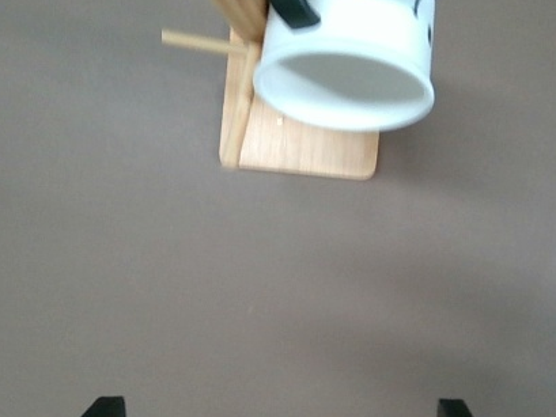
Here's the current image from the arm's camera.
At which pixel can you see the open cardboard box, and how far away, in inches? I can't tell, because I don't see any open cardboard box.
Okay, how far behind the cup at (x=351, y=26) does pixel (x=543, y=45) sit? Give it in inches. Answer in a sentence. The gap is 11.0 inches.
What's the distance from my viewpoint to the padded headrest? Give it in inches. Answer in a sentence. I don't see any padded headrest in this image.
